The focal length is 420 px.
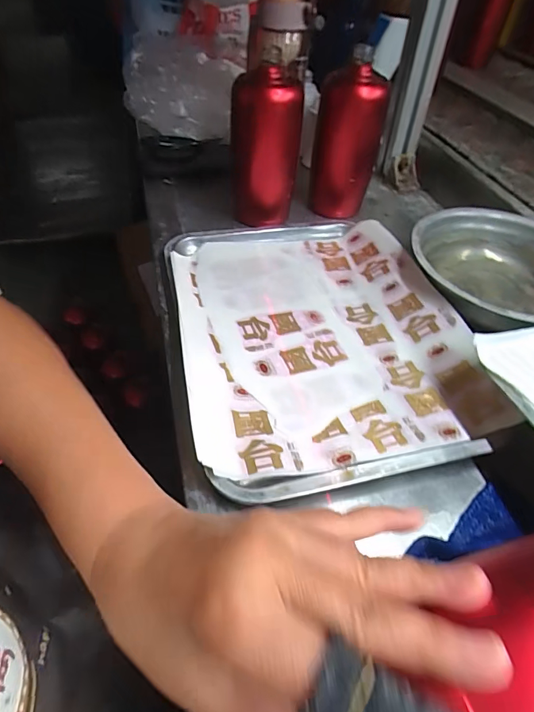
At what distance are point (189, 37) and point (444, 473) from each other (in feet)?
2.964

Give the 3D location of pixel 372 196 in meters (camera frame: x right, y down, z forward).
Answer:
(0.166, -0.250, 0.666)

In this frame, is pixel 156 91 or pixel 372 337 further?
pixel 156 91

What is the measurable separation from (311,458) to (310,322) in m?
0.162

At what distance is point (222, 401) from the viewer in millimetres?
349

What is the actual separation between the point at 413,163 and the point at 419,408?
1.590 feet

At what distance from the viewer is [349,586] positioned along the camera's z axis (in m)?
0.160

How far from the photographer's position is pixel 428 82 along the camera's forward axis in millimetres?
610

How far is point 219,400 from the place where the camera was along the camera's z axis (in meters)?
0.348

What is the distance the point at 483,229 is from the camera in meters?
0.516

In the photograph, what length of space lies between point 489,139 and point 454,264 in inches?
18.69

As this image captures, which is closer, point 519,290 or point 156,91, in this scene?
point 519,290

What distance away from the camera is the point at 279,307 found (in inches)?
17.86

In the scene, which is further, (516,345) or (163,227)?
(163,227)

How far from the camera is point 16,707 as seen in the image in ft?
0.640

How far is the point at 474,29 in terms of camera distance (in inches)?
41.65

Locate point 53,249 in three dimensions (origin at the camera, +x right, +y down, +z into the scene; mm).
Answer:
(-819, -408, 1609)

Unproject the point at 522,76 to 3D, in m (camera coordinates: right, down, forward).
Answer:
(0.613, -0.671, 1.024)

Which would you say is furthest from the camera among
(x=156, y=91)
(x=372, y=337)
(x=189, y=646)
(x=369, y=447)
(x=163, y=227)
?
(x=156, y=91)

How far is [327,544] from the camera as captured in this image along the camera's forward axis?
177mm

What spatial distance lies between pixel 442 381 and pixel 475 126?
0.685m

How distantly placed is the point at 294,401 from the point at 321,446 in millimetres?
48

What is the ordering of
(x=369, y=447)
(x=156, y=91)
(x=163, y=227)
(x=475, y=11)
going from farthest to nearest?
(x=475, y=11), (x=156, y=91), (x=163, y=227), (x=369, y=447)
